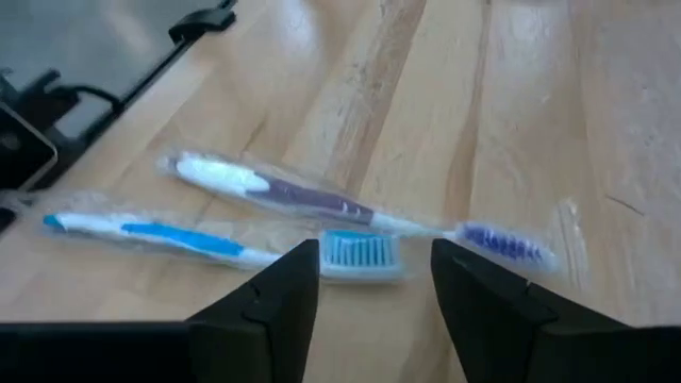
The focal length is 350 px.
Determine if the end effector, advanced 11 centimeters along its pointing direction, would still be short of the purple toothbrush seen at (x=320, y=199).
nope
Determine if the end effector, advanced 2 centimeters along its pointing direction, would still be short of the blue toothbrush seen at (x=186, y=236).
yep
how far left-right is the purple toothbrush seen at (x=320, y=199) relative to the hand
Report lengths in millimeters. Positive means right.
-20
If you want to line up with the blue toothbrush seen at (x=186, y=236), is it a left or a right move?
left
